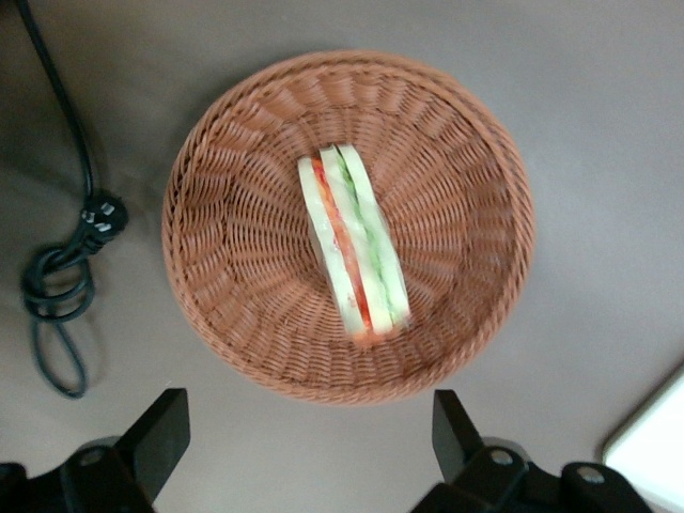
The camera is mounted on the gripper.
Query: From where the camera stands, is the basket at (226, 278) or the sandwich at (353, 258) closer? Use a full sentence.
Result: Between the basket at (226, 278) and the sandwich at (353, 258), the lens is nearest to the sandwich.
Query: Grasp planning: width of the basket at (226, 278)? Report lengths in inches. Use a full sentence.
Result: The span of the basket at (226, 278) from edge to edge is 11.4 in.
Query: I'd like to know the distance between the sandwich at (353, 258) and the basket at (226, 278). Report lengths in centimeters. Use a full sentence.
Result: The actual distance between the sandwich at (353, 258) and the basket at (226, 278) is close to 14.3 cm.
